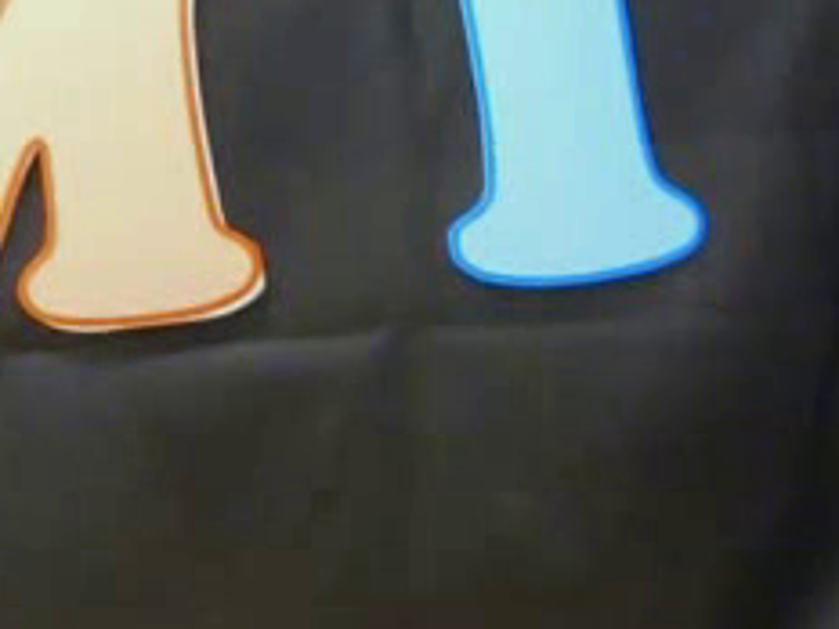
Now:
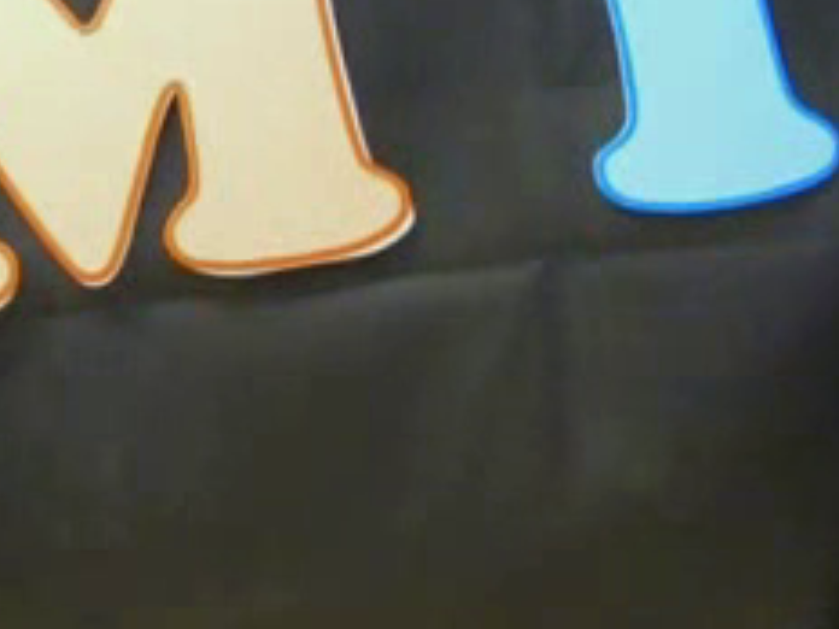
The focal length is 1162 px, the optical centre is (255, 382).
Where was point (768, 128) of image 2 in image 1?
[628, 203]
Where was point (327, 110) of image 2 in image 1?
[185, 172]
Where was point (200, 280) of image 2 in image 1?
[53, 334]
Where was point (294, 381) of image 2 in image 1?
[143, 437]
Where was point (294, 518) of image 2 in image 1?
[133, 570]
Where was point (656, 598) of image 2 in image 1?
out of view
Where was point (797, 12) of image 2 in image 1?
[668, 86]
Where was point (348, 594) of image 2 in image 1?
out of view
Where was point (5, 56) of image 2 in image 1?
out of view
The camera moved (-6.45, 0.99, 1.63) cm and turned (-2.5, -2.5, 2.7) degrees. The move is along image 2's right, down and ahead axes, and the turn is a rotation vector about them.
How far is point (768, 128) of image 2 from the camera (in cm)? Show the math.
Same point in image 1: (628, 203)
Lens distortion: too large to triangulate
Depth by eye ≈ 69.4 cm
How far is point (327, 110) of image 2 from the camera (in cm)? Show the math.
Same point in image 1: (185, 172)
Lens distortion: too large to triangulate
Depth by eye ≈ 68.5 cm
